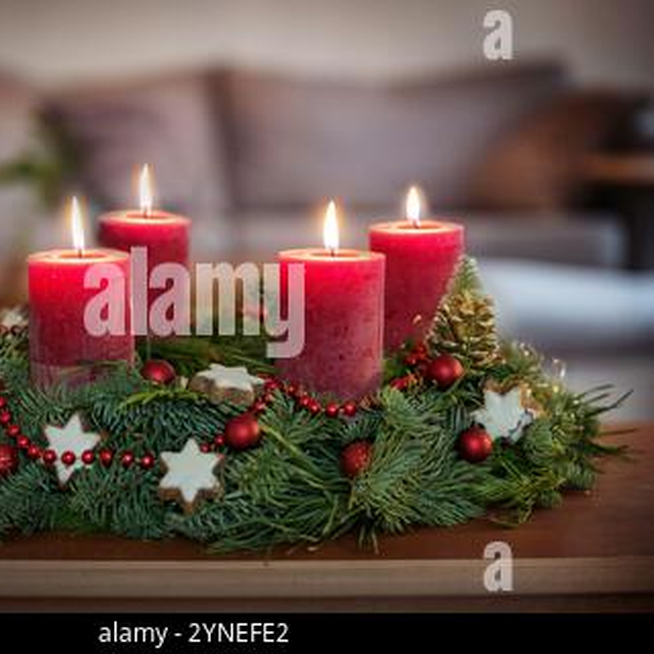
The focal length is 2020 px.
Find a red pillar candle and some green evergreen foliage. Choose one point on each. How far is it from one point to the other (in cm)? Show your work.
Red pillar candle: at (338, 317), depth ≈ 137.0 cm
Green evergreen foliage: at (262, 473), depth ≈ 135.4 cm
Gap in the image plane ≈ 11.7 cm
Depth gap = 137.0 - 135.4 = 1.6 cm
Straight-line distance = √(gap in the image plane² + depth gap²) = √(11.7² + 1.6²) = 11.8 cm
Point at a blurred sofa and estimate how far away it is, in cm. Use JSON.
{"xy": [201, 162], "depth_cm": 459.6}
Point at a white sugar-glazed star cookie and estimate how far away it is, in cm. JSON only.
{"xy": [227, 385], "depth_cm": 137.6}
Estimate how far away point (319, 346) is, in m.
1.385
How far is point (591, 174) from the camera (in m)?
4.361
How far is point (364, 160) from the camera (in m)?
4.733
